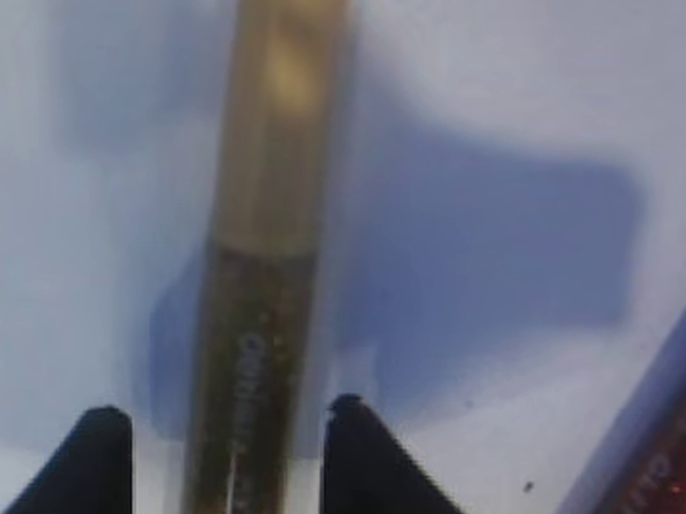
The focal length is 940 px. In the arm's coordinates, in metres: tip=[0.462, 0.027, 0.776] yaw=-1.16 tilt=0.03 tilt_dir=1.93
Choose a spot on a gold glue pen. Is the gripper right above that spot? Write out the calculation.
Gold glue pen: at (259, 351)
Spot straight below the gripper: (229, 462)
Offset right in the image: about 0.003 m
Offset up in the image: about 0.016 m
Image right, in the arm's axes = (cos(yaw), sin(yaw)) = (cos(-1.16), sin(-1.16)) = (0.399, -0.917)
Image up, in the arm's axes = (-sin(yaw), cos(yaw)) = (0.917, 0.399)
Move = offset right * image right + offset up * image up = 0.003 * (0.399, -0.917) + 0.016 * (0.917, 0.399) = (0.016, 0.004) m
Goal = tip + move = (0.462, 0.027) + (0.016, 0.004) = (0.478, 0.031) m
Distance to move = sqrt(0.016^2 + 0.004^2) = 0.016 m
Lined up (within 0.02 m)? 0.016 < 0.02, so yes
